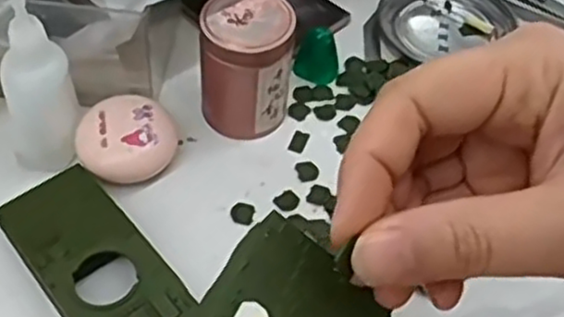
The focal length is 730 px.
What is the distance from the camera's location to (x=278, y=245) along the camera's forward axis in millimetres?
200

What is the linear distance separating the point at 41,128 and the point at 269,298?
0.606 ft

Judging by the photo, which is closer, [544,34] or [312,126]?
[544,34]

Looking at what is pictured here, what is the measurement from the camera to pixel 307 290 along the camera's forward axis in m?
0.20

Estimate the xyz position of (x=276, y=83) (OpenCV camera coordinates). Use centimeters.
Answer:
(-0.3, -3.6, 35.1)

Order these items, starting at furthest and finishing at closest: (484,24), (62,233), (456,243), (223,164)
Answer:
1. (484,24)
2. (223,164)
3. (62,233)
4. (456,243)

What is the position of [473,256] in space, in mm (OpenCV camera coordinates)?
(46, 24, 181)

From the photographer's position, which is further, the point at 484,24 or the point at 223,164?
the point at 484,24

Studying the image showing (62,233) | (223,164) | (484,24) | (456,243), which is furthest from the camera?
(484,24)

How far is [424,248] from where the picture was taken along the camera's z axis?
18.2 centimetres

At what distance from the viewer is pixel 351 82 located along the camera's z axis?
0.40 metres

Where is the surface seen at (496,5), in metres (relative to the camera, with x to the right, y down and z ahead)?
(0.129, -0.093, 0.446)

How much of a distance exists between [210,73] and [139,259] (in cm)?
10.2

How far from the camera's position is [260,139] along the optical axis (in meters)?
0.38

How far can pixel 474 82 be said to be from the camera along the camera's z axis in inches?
7.53

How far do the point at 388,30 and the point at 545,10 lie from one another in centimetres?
9.4

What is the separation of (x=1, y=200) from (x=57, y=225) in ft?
0.12

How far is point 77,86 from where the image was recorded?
368mm

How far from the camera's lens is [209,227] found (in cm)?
34.4

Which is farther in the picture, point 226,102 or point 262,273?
point 226,102

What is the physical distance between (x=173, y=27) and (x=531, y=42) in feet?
0.88

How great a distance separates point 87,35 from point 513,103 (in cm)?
22.0

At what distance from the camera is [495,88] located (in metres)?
0.19
